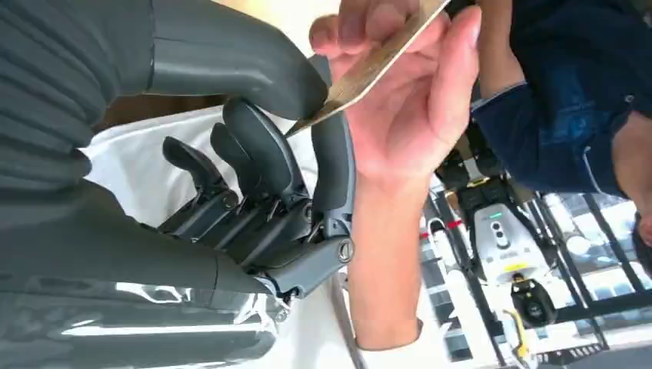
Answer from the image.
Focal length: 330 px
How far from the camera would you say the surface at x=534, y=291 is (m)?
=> 1.56 m
